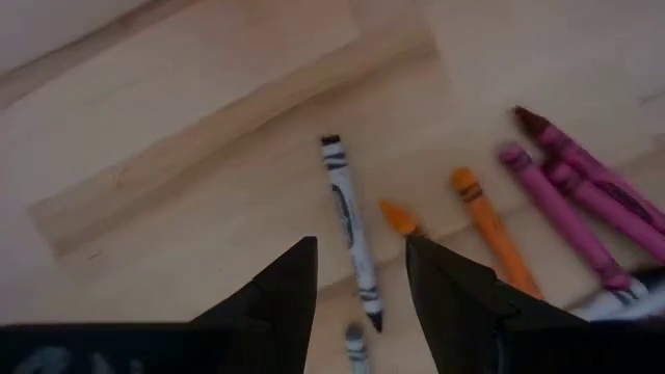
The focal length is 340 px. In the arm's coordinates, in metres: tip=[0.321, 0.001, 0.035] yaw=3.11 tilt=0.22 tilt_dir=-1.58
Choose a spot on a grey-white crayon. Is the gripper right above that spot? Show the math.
Grey-white crayon: pixel (348, 212)
Spot straight below the gripper: (358, 220)
Gap right in the image ≈ -0.005 m
Gap up in the image ≈ 0.004 m
Image right, in the arm's axes = (cos(yaw), sin(yaw)) = (cos(3.11), sin(3.11)) = (-1.000, 0.032)
Image up, in the arm's axes = (-sin(yaw), cos(yaw)) = (-0.032, -1.000)
Move = gap right × image right + gap up × image up = -0.005 × (-1.000, 0.032) + 0.004 × (-0.032, -1.000) = (0.005, -0.004) m
Target = tip + move = (0.321, 0.001) + (0.005, -0.004) = (0.326, -0.003) m
Length of the move = √(0.005² + (-0.004)²) = 0.006 m
Lined up (within 0.02 m)? 0.006 < 0.02, so yes
